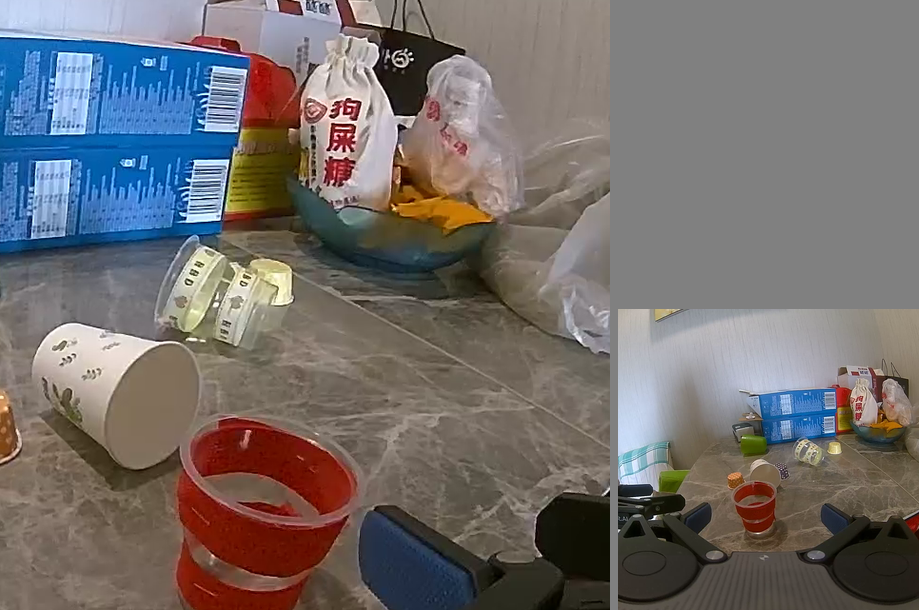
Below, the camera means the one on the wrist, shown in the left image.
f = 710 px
What's the range from the camera to the snack bowl near (x=391, y=232)?
1) 0.715m
2) 1.193m
3) 0.428m
4) 1.992m
1)
Is the white paper cup near (x=120, y=389) in excess of 0.15m from the lens?
1) Yes
2) No
1)
Depth of the spot at pixel (x=502, y=280) from the viewer?
1) 0.754m
2) 1.419m
1)
